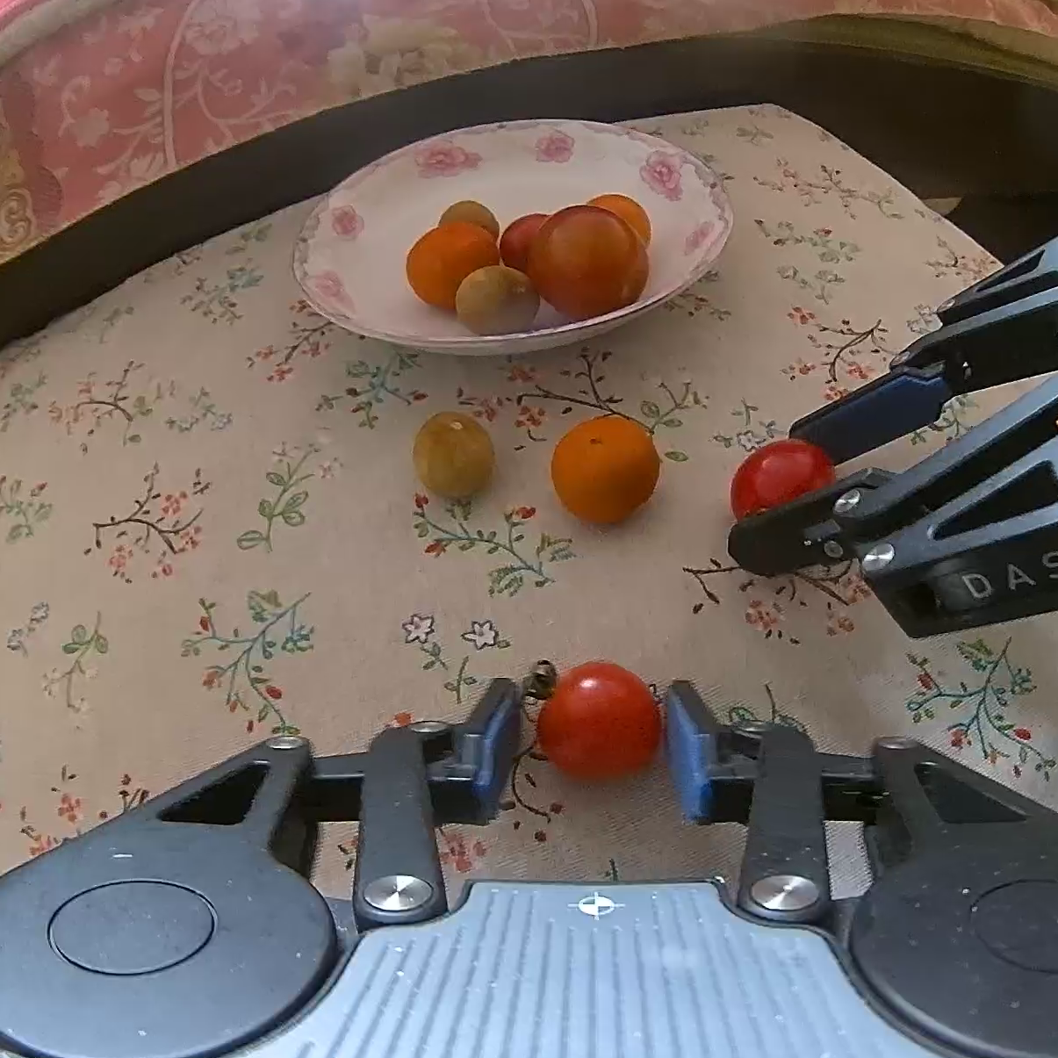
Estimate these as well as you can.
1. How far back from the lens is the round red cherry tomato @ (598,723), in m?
0.138 m
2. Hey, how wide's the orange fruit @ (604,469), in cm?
3.2 cm
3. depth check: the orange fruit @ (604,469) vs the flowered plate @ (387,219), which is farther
the flowered plate
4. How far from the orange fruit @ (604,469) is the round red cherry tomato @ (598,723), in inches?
2.9 in
